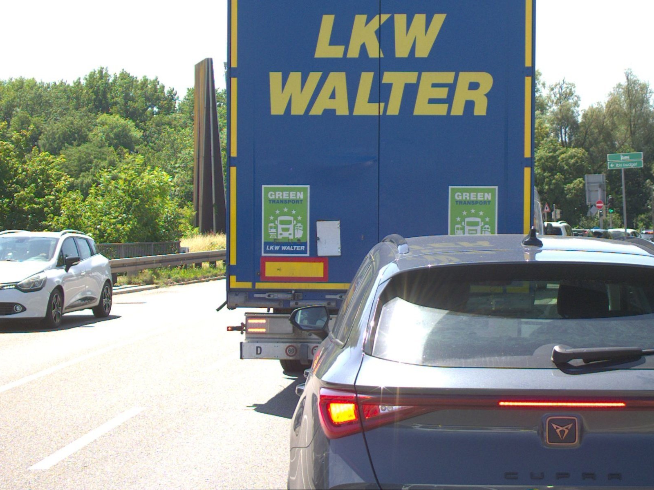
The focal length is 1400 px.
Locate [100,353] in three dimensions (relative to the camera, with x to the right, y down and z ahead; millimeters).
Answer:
(-2689, 1274, 16617)

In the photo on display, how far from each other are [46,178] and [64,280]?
1057 inches

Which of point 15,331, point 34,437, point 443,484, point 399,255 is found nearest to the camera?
point 443,484

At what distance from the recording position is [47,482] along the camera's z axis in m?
8.21

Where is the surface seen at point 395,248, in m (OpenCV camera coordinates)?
(0.28, 0.01, 5.74)

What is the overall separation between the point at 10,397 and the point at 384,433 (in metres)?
8.68

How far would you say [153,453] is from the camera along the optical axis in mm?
9334

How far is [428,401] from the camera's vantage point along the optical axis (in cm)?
418

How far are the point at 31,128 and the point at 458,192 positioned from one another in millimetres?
38588

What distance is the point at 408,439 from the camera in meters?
4.20

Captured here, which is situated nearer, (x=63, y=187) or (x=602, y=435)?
(x=602, y=435)

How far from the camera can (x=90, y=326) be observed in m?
21.2

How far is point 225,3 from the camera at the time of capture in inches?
459

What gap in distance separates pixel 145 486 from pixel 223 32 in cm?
465

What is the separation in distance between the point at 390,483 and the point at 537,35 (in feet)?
25.2

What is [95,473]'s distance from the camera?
8.44 meters

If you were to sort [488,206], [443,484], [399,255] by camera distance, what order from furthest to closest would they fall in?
[488,206]
[399,255]
[443,484]

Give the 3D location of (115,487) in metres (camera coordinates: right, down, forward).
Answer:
(-1.22, 1.38, 8.04)

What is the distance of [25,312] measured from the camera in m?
20.7

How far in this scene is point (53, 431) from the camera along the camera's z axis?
1025 cm

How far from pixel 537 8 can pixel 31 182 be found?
123 feet

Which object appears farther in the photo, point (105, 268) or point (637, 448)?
point (105, 268)

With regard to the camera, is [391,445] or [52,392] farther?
[52,392]
